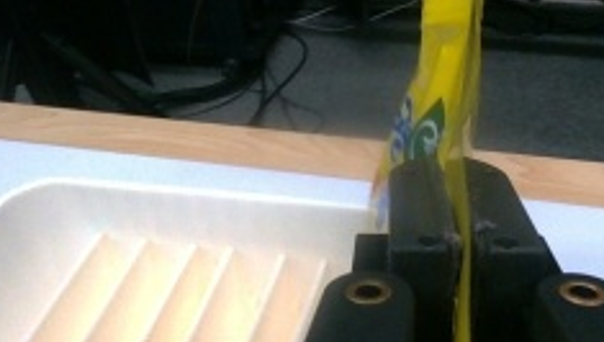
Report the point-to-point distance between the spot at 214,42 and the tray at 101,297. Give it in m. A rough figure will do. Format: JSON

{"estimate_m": 1.4}

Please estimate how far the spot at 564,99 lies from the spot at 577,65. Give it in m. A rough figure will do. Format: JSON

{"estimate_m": 0.2}

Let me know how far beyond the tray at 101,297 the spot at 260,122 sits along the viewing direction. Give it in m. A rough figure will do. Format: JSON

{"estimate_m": 1.3}

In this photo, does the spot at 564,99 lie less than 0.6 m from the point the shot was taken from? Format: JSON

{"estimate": false}

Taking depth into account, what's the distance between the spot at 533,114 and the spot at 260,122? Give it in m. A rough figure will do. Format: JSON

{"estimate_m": 0.7}

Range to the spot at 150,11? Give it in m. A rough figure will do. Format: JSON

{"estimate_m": 1.6}

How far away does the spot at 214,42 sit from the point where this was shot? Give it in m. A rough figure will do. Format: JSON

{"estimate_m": 1.6}

